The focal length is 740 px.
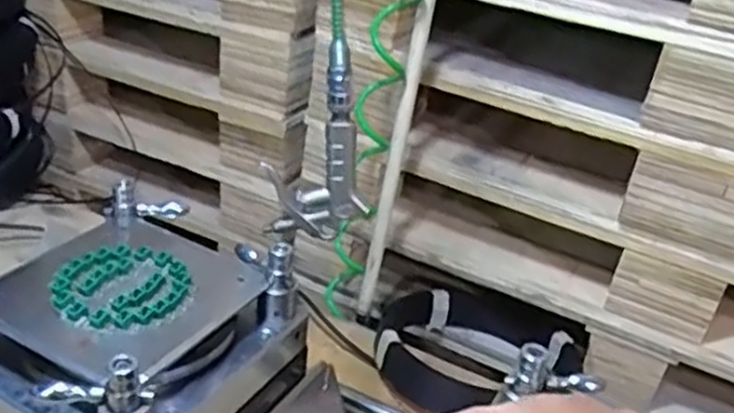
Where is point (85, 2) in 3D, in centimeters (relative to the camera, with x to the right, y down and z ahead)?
(-47.6, -34.6, 125.7)

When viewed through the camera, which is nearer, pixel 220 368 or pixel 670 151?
pixel 220 368

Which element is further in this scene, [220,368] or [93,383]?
[220,368]

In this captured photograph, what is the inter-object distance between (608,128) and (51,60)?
883mm

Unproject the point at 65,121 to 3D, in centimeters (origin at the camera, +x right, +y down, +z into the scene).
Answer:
(-54.4, -15.4, 134.1)

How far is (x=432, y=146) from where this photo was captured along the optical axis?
1.01m

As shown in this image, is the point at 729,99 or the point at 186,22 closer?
the point at 729,99

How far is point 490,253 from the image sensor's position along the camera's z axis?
101.6 cm

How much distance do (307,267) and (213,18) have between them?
1.327ft

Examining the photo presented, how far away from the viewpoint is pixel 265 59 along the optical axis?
1.07 metres

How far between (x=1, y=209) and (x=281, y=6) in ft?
1.94

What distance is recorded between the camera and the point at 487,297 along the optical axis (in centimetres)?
106.3

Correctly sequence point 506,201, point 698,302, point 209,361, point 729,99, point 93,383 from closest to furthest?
point 93,383
point 209,361
point 729,99
point 698,302
point 506,201

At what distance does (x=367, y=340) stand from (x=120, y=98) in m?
0.73

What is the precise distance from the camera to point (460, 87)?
0.90 metres

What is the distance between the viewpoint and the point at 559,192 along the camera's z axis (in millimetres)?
948

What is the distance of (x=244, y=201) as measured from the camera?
1.25m

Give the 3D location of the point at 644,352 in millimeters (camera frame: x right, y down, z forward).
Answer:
(346, 182, 928)

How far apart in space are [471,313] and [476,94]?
1.138 ft

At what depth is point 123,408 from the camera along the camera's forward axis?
1.584 feet

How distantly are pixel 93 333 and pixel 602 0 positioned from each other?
0.64 meters

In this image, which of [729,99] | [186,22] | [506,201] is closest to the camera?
[729,99]

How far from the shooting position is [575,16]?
85.6 cm
